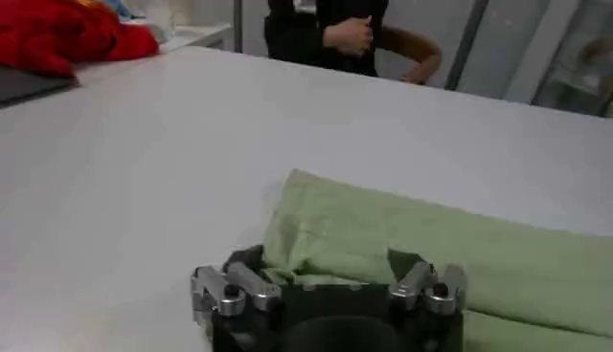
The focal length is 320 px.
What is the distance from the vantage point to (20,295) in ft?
0.669

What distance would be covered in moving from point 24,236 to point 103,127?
7.22 inches

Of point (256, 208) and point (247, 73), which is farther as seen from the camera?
point (247, 73)

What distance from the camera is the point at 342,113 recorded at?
48.6 cm

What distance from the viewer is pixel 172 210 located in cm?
27.8

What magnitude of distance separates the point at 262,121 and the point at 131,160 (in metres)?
0.172

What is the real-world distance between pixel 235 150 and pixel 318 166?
99 mm

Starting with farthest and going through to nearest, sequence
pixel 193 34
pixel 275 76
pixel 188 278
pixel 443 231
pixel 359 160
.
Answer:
pixel 193 34 → pixel 275 76 → pixel 359 160 → pixel 443 231 → pixel 188 278

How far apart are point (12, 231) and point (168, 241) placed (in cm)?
11.8

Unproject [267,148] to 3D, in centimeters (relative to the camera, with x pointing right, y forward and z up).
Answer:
(-4.8, 38.1, 3.8)

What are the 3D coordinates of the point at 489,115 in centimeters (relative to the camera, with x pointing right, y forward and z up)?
(31.4, 54.1, 11.2)

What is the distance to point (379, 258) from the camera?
0.822ft

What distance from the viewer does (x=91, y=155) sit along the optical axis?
33.5 centimetres

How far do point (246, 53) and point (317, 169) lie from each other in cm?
179.0

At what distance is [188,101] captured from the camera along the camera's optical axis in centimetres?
46.9

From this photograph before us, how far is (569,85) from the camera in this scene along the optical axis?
1337 millimetres

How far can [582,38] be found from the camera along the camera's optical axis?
1.267 meters

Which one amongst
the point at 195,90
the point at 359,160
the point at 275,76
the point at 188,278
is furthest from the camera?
the point at 275,76

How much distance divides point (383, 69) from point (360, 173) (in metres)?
1.674

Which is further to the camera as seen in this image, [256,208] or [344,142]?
[344,142]

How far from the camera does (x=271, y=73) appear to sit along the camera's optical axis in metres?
0.607

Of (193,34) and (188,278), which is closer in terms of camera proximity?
(188,278)

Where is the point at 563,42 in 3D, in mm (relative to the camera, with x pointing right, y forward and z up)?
(1057, 1295, 568)
